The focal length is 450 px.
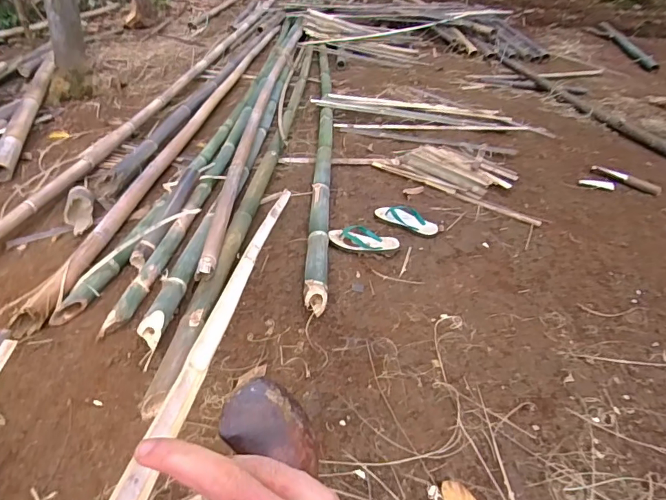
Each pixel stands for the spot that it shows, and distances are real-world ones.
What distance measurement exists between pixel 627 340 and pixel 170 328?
4.162ft

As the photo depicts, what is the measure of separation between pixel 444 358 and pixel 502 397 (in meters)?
0.165

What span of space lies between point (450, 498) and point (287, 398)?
810 mm

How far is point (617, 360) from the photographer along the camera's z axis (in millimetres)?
1265

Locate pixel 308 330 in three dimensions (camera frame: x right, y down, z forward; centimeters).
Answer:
(-6.9, 22.5, 126.1)

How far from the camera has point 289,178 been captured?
1948mm

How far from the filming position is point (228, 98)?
258.2cm

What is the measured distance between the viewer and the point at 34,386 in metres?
1.055

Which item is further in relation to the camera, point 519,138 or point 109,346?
point 519,138

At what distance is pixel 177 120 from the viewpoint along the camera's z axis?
231.3 cm

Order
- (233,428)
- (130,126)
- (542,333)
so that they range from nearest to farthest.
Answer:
1. (233,428)
2. (542,333)
3. (130,126)

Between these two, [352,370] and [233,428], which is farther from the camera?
[352,370]

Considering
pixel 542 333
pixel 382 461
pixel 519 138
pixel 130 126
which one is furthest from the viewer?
pixel 519 138

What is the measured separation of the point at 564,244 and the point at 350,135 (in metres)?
1.143

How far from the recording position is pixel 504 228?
1.728 metres

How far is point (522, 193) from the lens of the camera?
2.045 meters

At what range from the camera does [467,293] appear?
1425 mm

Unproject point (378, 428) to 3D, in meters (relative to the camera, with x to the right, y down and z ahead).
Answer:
(0.101, 0.402, 1.027)

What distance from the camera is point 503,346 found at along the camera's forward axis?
1.281 metres

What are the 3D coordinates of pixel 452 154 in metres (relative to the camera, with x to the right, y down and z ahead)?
(0.568, -0.456, 2.186)

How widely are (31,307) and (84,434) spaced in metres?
0.388

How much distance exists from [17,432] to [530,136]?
98.99 inches

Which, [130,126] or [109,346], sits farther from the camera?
[130,126]
